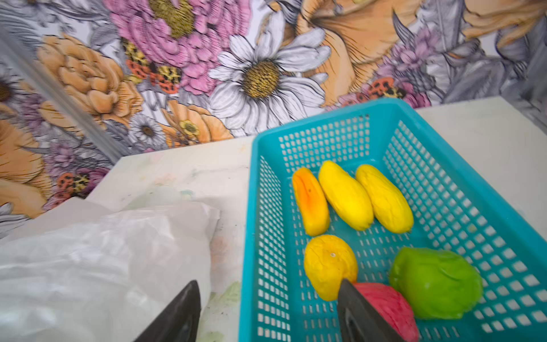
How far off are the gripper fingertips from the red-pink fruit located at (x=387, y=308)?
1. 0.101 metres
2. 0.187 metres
2.

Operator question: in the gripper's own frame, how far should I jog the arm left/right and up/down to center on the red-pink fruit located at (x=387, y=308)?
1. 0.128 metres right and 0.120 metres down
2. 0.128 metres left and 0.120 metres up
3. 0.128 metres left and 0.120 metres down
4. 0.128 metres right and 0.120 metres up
1.

